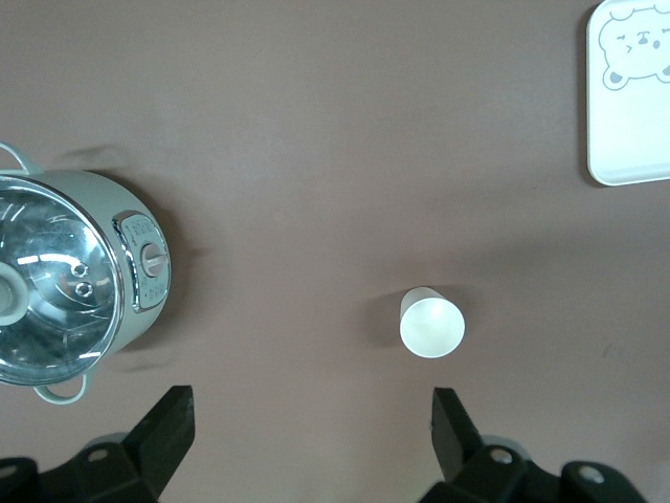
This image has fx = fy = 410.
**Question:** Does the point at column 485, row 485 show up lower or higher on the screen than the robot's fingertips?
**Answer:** lower

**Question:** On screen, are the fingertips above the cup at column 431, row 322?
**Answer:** no

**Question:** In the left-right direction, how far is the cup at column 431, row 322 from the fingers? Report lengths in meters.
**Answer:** right by 0.123 m

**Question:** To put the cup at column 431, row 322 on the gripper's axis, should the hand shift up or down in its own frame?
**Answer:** down

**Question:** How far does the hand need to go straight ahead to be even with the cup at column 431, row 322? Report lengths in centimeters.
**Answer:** about 32.4 cm

